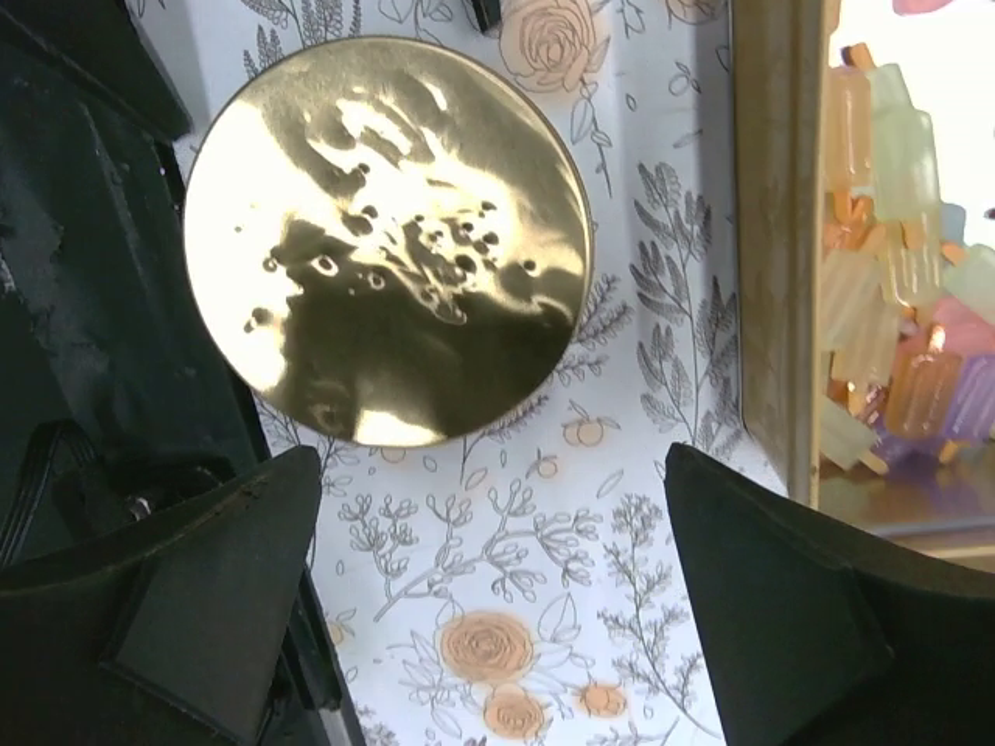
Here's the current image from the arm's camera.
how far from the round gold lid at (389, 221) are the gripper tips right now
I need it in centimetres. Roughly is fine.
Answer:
I'd put it at 6cm.
